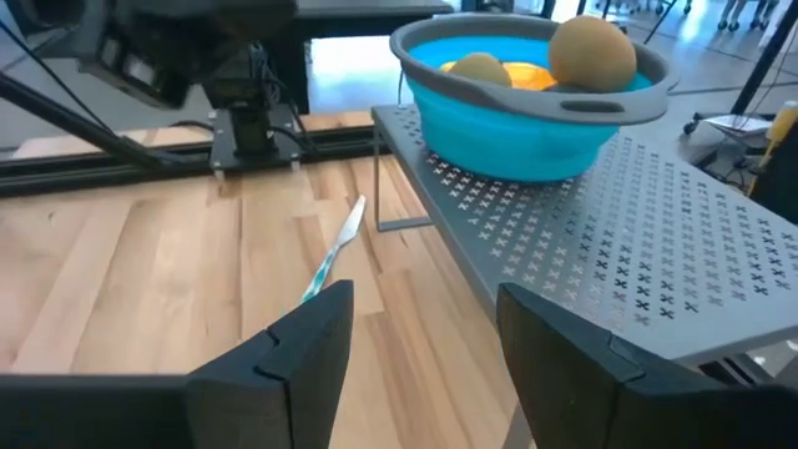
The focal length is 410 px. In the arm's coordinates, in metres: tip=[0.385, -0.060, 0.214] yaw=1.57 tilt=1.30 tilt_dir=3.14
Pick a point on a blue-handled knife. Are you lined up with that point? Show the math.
Blue-handled knife: at (332, 255)
Spot straight below the gripper: below the image
Error right in the image: about -0.080 m
Error up in the image: about 0.269 m
Image right, in the arm's axes = (cos(yaw), sin(yaw)) = (cos(1.57), sin(1.57)) = (0.001, 1.000)
Image up, in the arm's axes = (-sin(yaw), cos(yaw)) = (-1.000, 0.001)
Move = error right * image right + error up * image up = -0.080 * (0.001, 1.000) + 0.269 * (-1.000, 0.001) = (-0.269, -0.080) m
New position = tip + move = (0.385, -0.060) + (-0.269, -0.080) = (0.116, -0.140) m
Distance to move = sqrt((-0.269)^2 + (-0.080)^2) = 0.281 m
Lined up (within 0.02 m)? 0.281 >= 0.02, so no
